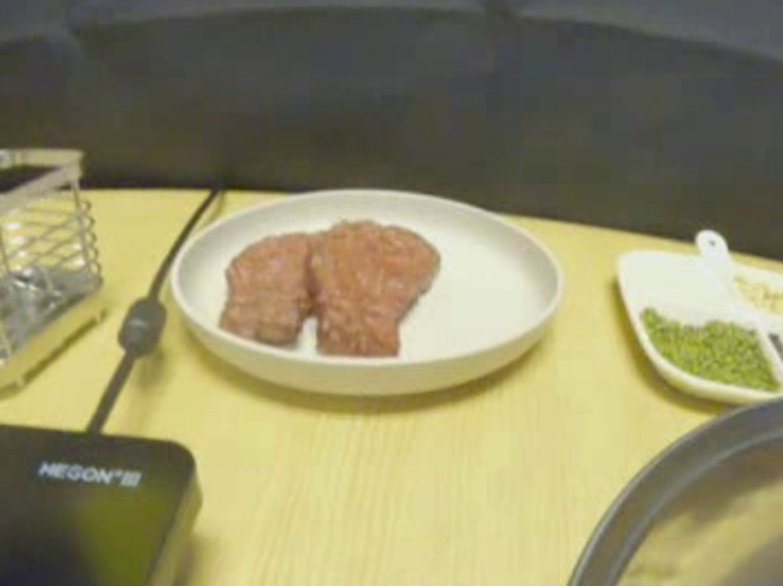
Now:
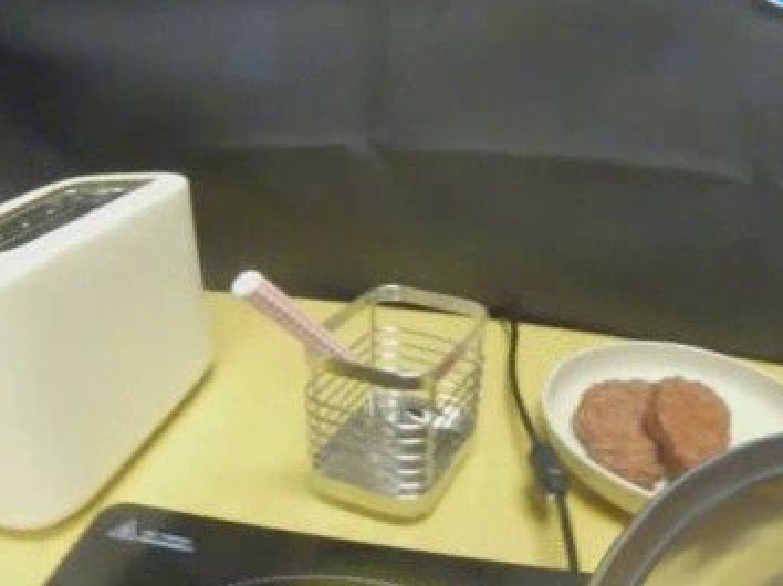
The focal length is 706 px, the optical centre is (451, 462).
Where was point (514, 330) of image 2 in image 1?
[213, 198]
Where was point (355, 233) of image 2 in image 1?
[51, 116]
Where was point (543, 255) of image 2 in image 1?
[249, 115]
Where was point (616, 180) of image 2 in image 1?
[319, 26]
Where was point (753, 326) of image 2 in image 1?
[501, 174]
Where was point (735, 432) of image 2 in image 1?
[442, 293]
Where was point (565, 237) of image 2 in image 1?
[268, 95]
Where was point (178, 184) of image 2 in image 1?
out of view
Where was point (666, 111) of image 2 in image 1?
out of view
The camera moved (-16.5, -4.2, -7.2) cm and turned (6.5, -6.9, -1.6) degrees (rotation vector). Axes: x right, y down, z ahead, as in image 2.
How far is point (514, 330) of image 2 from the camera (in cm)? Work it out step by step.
In image 1: (213, 198)
Lens distortion: too large to triangulate
Depth by eye: about 59.3 cm
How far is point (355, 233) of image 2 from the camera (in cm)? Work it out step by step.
In image 1: (51, 116)
Lens distortion: too large to triangulate
Depth by eye: about 58.6 cm
